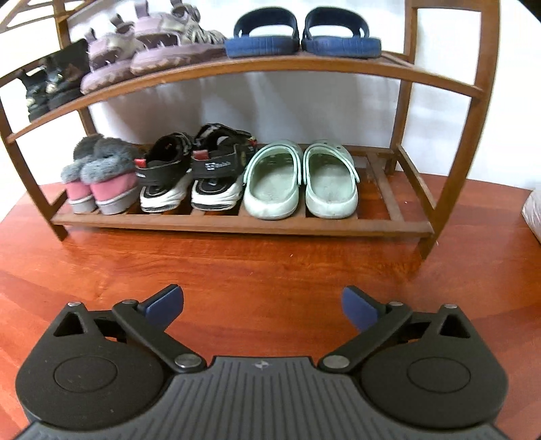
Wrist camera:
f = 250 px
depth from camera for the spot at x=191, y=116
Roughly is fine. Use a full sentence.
As far as I can tell, the spot at x=191, y=116 is 45 cm from the camera.

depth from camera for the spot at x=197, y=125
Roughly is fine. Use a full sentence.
As far as I can tell, the spot at x=197, y=125 is 47 cm from the camera.

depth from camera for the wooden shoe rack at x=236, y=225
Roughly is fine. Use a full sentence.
As far as I can tell, the wooden shoe rack at x=236, y=225 is 33 cm from the camera.

